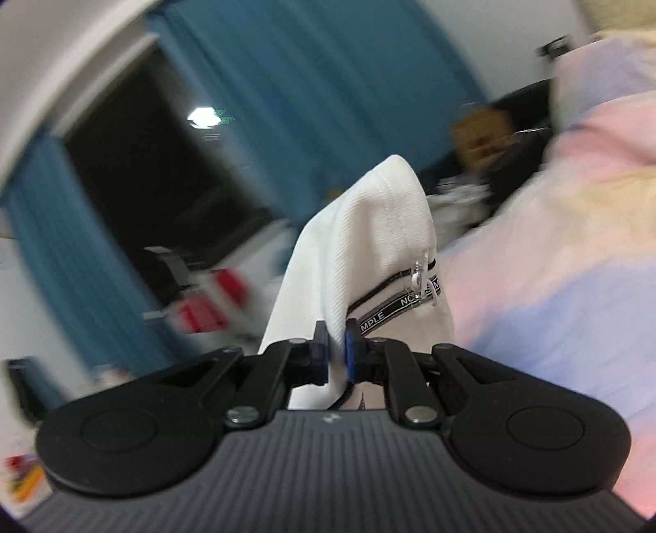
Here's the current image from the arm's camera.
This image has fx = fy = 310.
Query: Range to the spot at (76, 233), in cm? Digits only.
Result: 155
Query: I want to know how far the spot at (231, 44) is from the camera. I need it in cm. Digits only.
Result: 139
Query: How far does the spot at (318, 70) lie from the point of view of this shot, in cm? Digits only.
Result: 146
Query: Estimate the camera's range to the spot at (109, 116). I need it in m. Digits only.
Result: 1.58
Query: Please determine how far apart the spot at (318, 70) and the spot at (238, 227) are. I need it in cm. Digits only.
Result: 106
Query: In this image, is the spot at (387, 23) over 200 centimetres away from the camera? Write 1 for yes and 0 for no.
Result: 0
